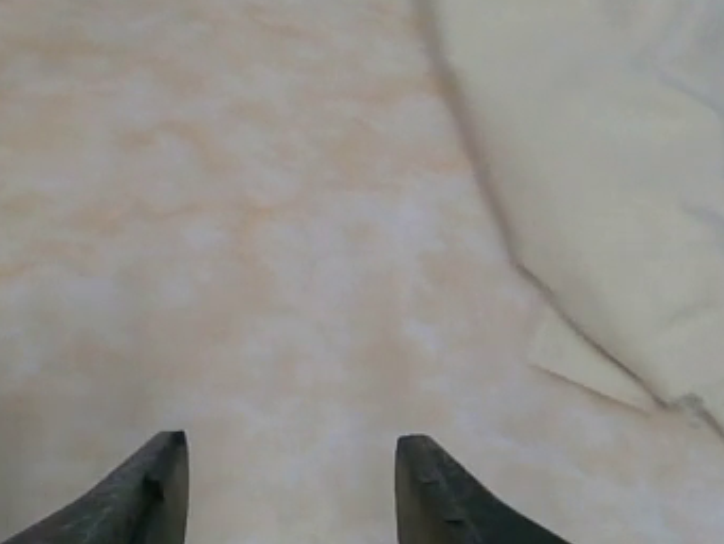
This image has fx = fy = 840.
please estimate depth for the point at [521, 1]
I'd estimate 0.472 metres.
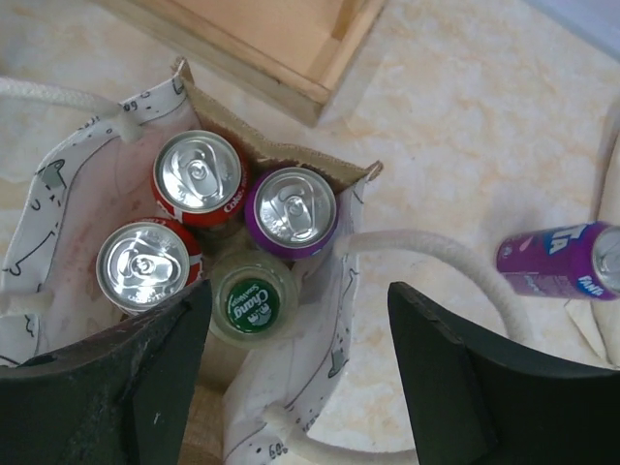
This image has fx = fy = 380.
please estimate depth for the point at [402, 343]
I'd estimate 0.128 metres.
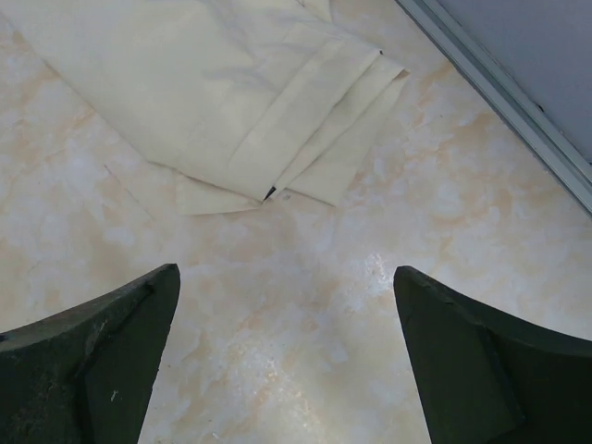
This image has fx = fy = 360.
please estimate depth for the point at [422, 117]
I'd estimate 0.282 metres.
